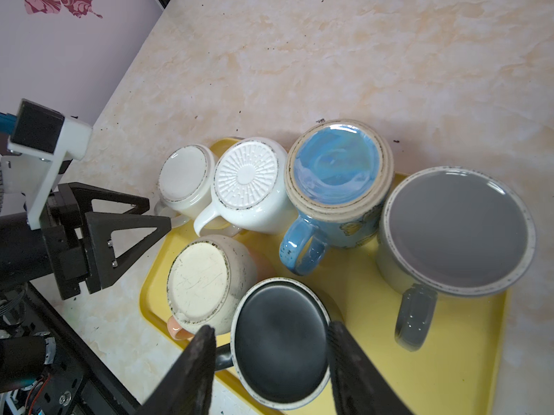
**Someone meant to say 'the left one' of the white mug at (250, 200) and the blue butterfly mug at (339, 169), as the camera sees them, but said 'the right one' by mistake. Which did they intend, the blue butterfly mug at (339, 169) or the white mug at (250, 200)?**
the white mug

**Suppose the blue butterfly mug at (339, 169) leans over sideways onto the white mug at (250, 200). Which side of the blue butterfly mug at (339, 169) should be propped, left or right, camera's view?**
left

